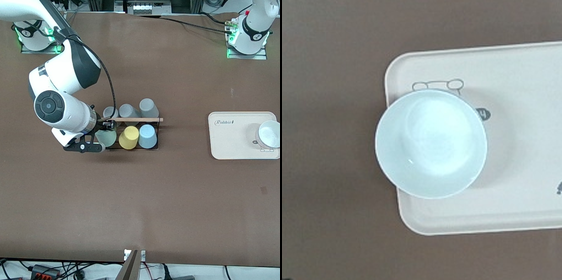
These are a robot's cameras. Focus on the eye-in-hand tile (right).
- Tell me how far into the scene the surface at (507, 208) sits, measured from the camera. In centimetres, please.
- 57.1 centimetres or so.
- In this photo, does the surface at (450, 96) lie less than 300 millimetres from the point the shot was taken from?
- nope
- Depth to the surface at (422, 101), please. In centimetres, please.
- Its depth is about 52.8 centimetres.
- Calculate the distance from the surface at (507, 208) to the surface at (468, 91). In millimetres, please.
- approx 149 millimetres
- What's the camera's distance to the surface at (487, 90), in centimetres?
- 53.9 centimetres, roughly.
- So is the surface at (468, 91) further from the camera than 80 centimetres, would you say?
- nope
